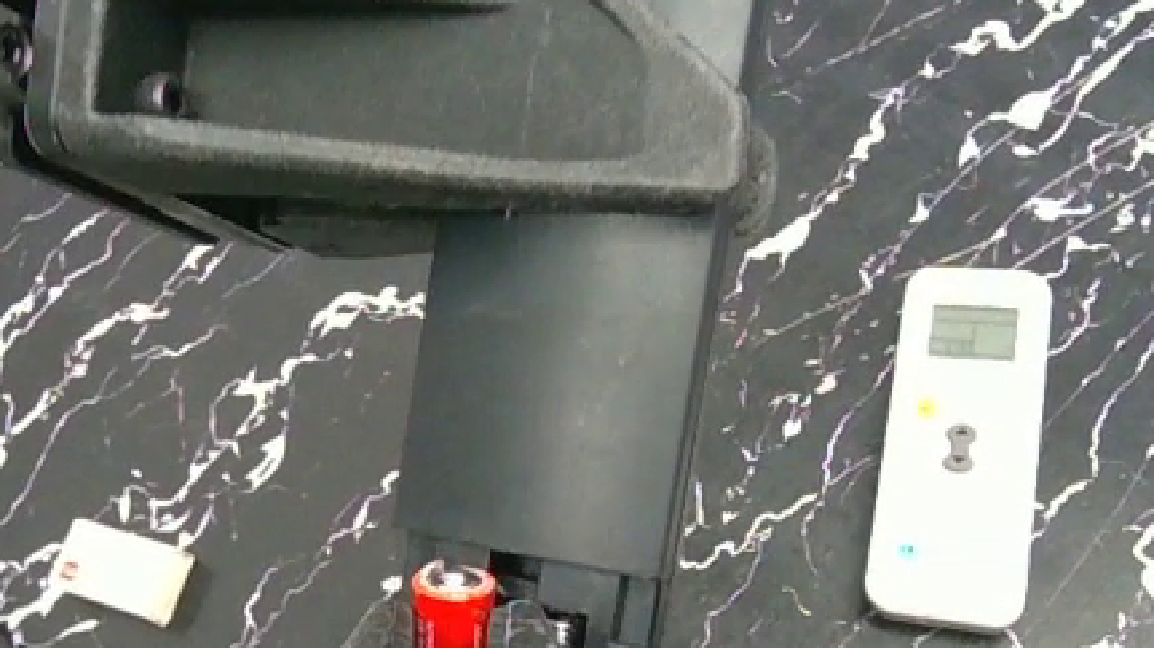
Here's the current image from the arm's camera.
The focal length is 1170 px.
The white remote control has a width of 4.9 cm.
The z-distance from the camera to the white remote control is 37.8 cm.
